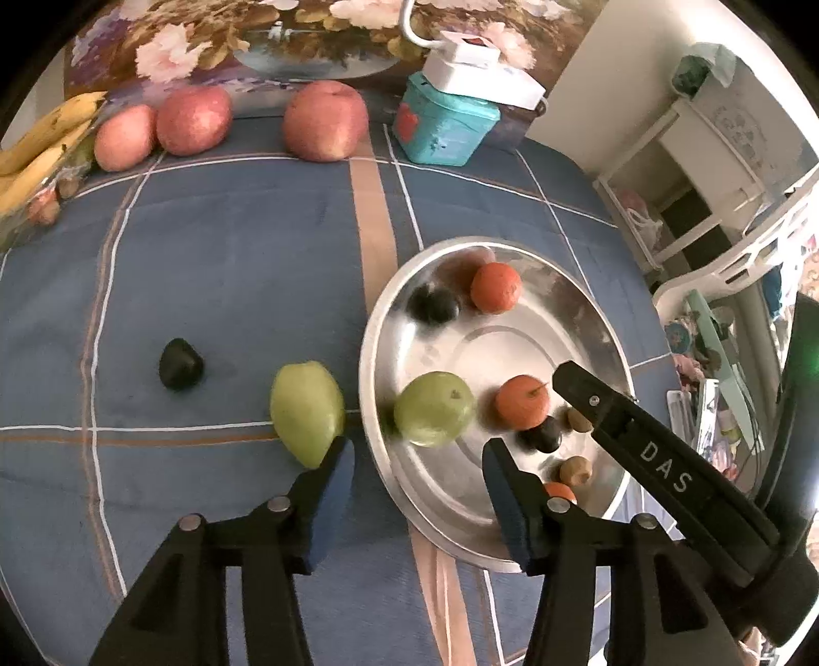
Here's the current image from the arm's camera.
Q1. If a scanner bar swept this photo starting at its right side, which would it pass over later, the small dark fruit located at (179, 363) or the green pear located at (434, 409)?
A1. the small dark fruit

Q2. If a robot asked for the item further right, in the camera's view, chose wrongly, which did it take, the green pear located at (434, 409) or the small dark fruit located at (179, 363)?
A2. the small dark fruit

